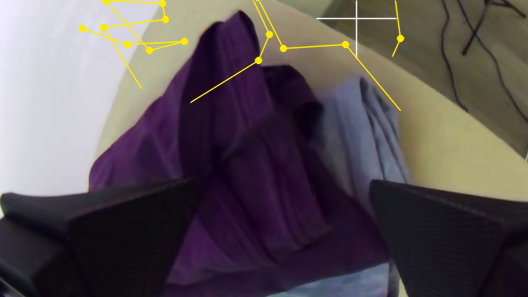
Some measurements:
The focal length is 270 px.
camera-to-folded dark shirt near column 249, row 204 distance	15.3 centimeters
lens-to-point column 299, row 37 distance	22.4 centimeters
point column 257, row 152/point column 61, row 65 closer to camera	point column 257, row 152
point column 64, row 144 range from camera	43.0 centimeters
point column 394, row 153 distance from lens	15.7 centimeters
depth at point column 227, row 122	15.6 centimeters
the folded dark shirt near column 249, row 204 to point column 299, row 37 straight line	15.3 centimeters
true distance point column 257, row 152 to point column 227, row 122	2.5 centimeters
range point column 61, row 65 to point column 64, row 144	16.9 centimeters
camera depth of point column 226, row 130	15.6 centimeters
